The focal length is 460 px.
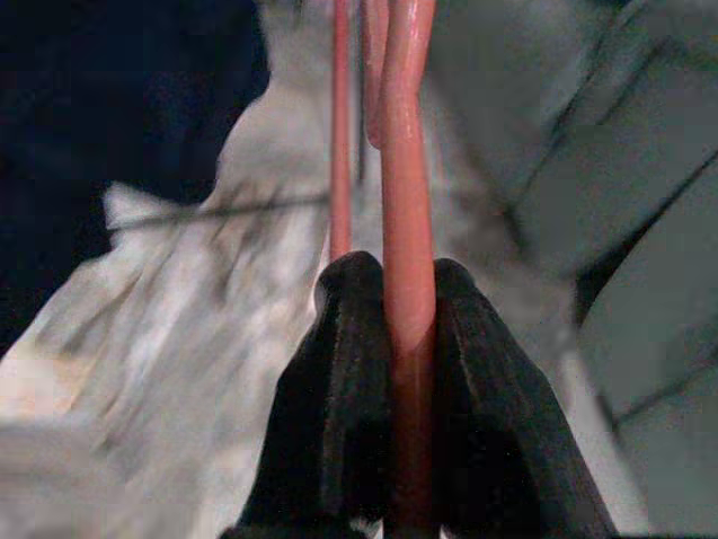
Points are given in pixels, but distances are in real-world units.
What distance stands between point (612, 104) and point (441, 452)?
2.340 feet

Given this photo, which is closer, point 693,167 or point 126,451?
point 693,167

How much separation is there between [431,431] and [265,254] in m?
0.83

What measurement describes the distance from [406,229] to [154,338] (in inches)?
30.76

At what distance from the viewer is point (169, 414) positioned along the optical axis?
699 millimetres

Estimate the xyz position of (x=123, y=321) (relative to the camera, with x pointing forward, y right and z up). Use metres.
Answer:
(0.773, -0.398, -0.089)

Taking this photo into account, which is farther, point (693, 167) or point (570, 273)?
point (570, 273)

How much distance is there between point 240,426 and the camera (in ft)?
2.30

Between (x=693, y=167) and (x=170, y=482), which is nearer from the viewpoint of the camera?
(x=693, y=167)

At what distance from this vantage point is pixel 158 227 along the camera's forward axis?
2.865ft

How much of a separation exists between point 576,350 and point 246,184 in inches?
28.59

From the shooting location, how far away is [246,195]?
94.0 centimetres

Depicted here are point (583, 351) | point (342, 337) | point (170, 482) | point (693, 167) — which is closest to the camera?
point (342, 337)

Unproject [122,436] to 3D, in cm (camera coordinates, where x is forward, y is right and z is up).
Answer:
(67.4, -34.8, -24.6)

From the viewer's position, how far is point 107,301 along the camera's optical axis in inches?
31.10

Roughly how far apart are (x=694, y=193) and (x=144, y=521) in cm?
82.0

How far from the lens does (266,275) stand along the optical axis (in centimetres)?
84.8

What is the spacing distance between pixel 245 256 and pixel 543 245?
1.817ft

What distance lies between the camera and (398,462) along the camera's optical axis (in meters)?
0.06

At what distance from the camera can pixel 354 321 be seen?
0.07m

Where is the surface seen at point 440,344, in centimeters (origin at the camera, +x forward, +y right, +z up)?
(6.8, 1.2, -1.1)

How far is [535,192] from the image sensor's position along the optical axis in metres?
0.83

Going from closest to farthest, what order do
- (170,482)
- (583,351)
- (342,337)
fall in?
(342,337), (170,482), (583,351)
